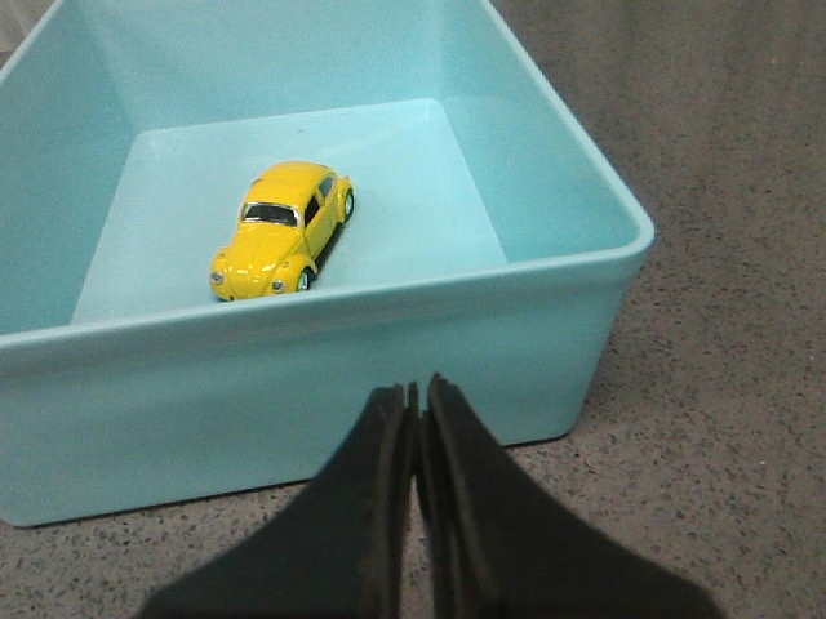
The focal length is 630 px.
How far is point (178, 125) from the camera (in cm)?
45.3
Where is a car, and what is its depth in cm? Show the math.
Location: (293, 206)
Endpoints: (240, 215), (318, 255)
Apparent size = √((318 - 240)² + (255 - 215)²) = 88 px
Actual size ≈ 4.3 cm
Distance from the camera = focal length · actual size / apparent size = 630 · 4.3 / 88 = 30.8 cm
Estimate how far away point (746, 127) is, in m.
0.420
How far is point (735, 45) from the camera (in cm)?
51.4
